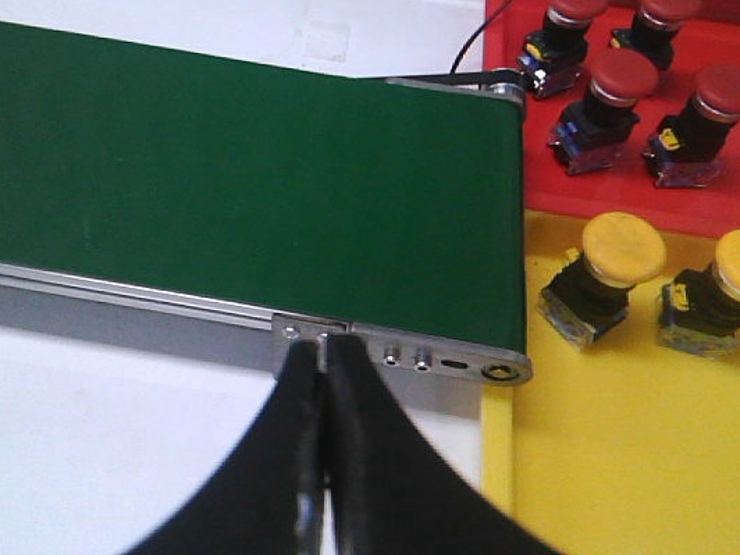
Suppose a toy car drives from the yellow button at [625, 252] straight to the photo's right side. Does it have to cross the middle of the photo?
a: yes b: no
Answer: b
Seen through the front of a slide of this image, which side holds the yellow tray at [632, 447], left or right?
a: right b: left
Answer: a
